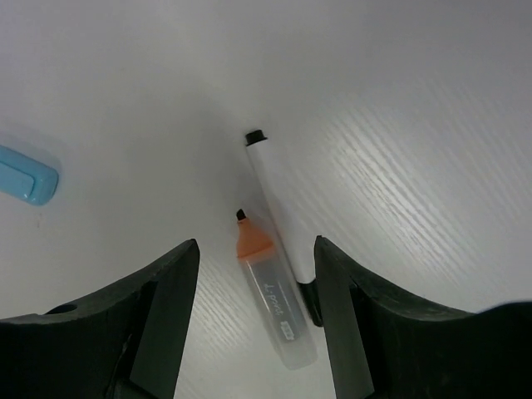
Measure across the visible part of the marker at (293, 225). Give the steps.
Physical size ≈ 1.7 cm
Opposite edges: (277, 232), (304, 222)
Size in pixels = √((304 − 277)² + (232 − 222)²) = 29 px
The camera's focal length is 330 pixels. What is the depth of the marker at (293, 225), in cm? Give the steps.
Depth = focal length × physical size ÷ size in pixels = 330 × 1.7 ÷ 29 = 19.3 cm
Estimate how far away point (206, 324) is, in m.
0.211
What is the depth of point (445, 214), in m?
0.194
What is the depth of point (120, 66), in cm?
18.9
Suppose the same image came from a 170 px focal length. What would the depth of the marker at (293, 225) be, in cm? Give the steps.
Depth = focal length × physical size ÷ size in pixels = 170 × 1.7 ÷ 29 = 10.0 cm
